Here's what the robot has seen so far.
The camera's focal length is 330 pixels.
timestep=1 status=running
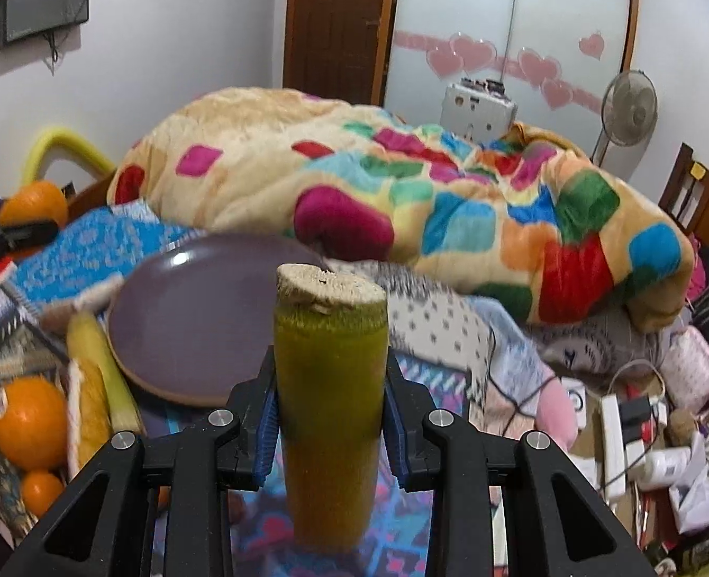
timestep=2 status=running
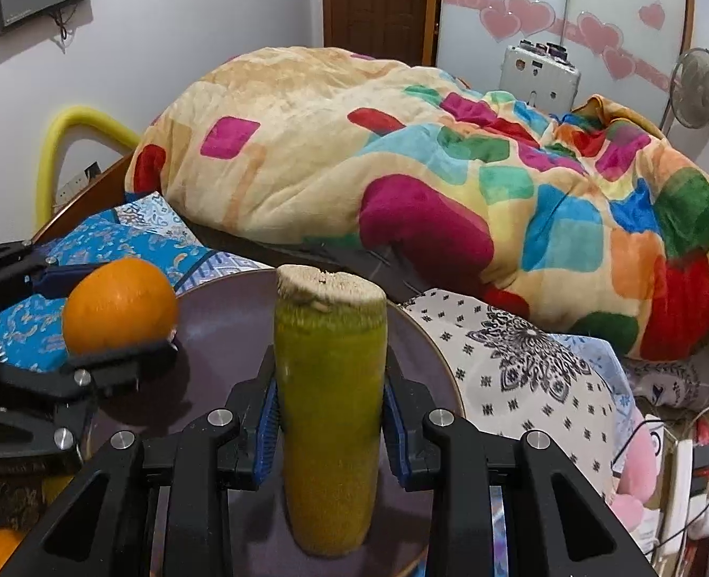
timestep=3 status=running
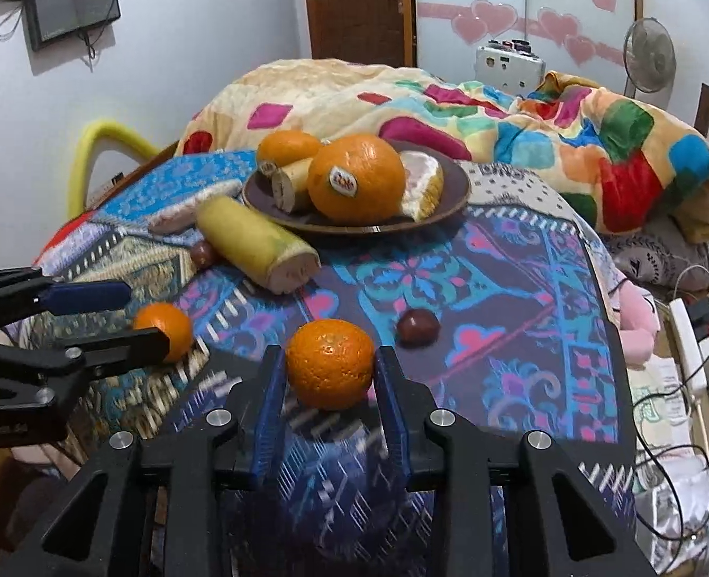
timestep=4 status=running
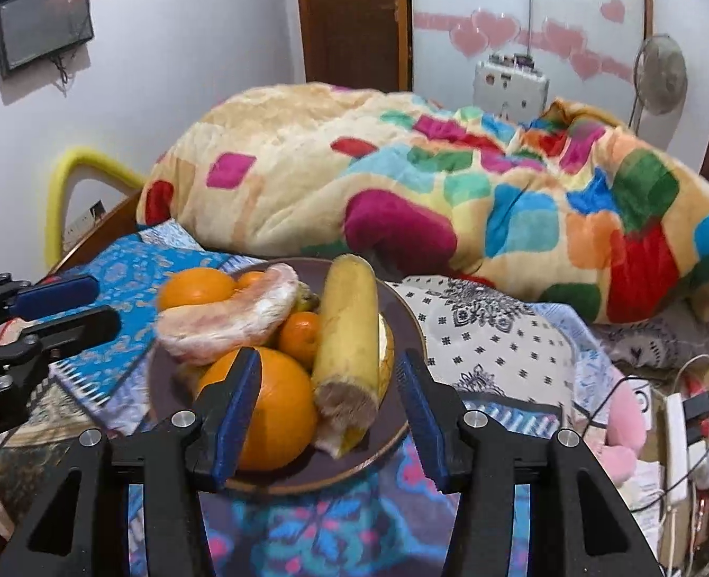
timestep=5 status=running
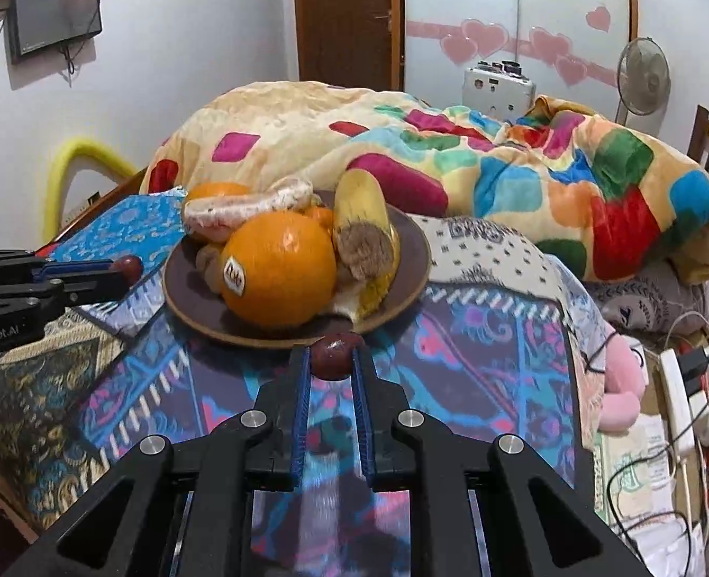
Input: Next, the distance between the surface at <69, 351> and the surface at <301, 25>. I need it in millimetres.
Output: 2881
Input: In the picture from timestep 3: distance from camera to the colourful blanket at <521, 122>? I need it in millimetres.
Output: 532
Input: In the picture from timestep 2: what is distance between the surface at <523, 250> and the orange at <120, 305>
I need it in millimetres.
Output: 387
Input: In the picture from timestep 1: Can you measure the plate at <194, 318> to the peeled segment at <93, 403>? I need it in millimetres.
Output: 124
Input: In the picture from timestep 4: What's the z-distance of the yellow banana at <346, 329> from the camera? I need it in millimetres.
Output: 168
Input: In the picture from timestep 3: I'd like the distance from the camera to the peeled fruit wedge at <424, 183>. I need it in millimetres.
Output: 238
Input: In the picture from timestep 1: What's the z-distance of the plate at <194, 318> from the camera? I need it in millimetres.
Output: 241
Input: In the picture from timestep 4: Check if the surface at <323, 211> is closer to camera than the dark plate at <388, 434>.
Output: no
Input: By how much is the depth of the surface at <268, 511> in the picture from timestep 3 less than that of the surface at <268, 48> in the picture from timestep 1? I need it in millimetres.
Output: 1972
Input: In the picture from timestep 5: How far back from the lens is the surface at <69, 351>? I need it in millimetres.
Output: 167
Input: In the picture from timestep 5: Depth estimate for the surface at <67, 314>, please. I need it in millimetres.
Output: 195
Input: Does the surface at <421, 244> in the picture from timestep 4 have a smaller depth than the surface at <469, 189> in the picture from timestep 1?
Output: yes
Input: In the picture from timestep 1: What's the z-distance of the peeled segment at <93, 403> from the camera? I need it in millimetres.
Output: 123
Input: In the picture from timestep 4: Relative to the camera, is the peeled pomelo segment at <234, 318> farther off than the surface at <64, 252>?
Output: no
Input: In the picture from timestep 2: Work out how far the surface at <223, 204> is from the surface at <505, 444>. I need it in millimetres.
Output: 429
